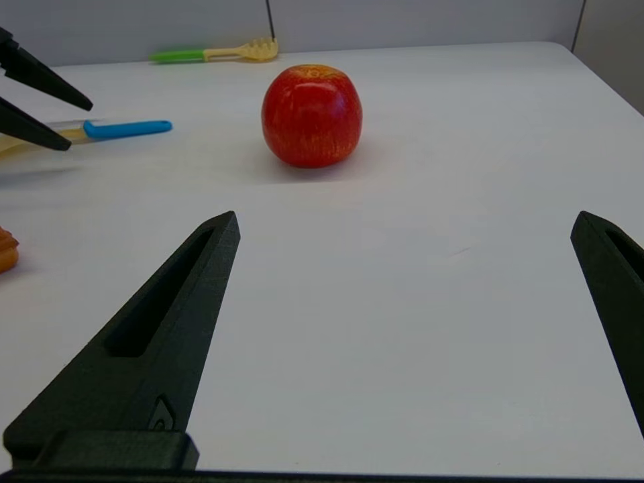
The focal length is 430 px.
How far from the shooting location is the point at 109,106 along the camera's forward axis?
523mm

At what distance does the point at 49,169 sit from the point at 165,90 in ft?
0.63

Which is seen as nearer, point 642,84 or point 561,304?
point 561,304

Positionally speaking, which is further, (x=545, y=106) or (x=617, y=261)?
(x=545, y=106)

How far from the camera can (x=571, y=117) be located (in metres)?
0.42

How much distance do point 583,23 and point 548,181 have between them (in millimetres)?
384

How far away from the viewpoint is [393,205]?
0.33 meters

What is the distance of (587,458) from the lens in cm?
18.1

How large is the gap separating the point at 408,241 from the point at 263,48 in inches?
16.99

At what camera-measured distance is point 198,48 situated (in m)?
0.63

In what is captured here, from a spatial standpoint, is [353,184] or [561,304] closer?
[561,304]

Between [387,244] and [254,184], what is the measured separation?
0.439 ft

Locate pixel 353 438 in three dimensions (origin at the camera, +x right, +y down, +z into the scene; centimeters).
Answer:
(1.5, 9.2, 20.1)

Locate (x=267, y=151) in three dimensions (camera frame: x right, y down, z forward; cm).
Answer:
(-4.9, -8.4, 41.3)

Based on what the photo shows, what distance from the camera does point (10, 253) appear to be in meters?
0.30

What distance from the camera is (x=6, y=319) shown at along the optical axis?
27.9 cm

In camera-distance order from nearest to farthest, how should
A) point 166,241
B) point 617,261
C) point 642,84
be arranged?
point 617,261, point 166,241, point 642,84

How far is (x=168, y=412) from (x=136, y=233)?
0.27 metres

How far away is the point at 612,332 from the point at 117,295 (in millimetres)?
273

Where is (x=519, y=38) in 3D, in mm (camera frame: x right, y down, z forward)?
(284, -291, 595)

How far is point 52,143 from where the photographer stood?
365 millimetres

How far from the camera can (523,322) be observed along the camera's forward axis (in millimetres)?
239

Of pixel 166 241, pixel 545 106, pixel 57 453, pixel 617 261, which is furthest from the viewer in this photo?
pixel 545 106
